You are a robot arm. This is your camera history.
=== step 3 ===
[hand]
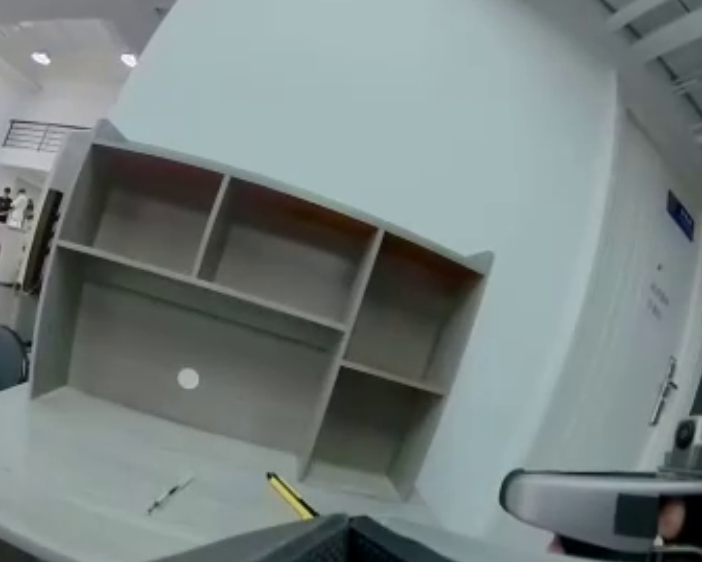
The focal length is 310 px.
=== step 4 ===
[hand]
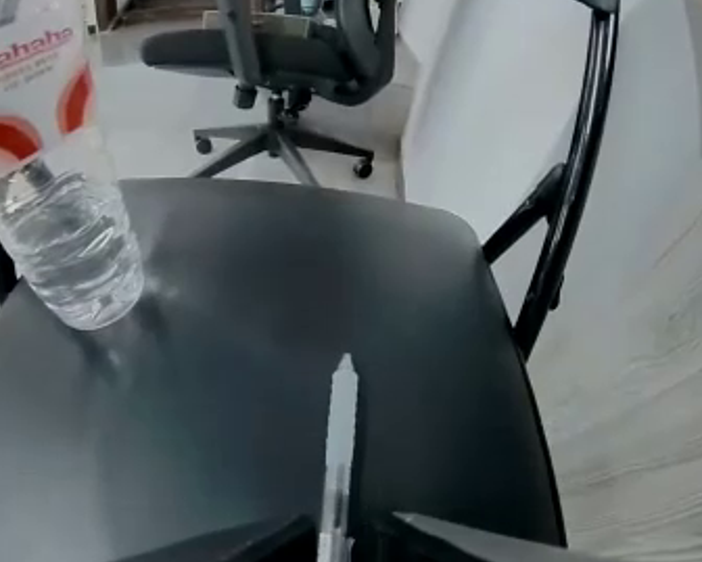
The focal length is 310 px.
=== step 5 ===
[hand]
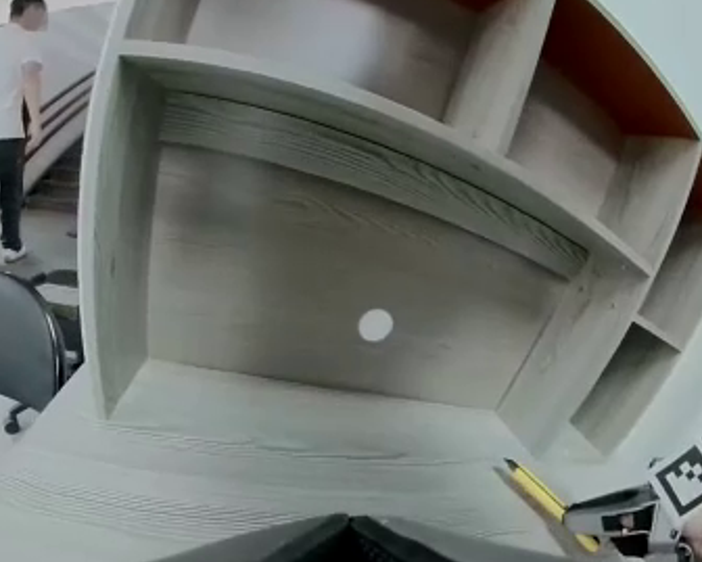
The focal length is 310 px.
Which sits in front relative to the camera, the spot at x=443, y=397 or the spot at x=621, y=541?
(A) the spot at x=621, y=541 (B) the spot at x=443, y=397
A
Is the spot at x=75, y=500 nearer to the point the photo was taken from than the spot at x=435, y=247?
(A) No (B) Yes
B
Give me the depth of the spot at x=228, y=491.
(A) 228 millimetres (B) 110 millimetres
A
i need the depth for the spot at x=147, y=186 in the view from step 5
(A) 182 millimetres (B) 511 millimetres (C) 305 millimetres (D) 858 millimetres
C
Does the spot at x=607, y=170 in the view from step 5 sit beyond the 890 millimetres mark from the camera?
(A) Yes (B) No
B
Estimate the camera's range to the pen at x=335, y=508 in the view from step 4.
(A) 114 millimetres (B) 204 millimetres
A
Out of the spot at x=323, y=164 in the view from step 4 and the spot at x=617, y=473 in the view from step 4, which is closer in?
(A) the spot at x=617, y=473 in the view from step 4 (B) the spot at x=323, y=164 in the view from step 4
A
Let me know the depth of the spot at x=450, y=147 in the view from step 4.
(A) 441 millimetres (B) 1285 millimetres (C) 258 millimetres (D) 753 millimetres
D
